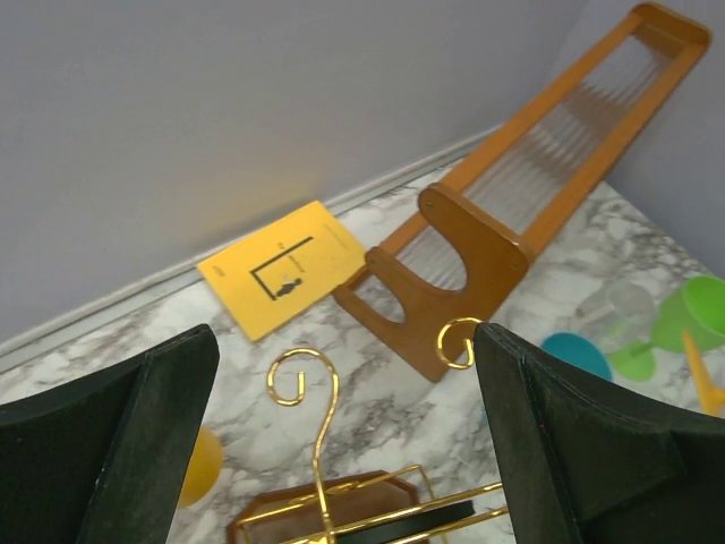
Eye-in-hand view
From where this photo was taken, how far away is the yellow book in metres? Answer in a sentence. Seen from the camera, the yellow book lies at a depth of 0.641 m.
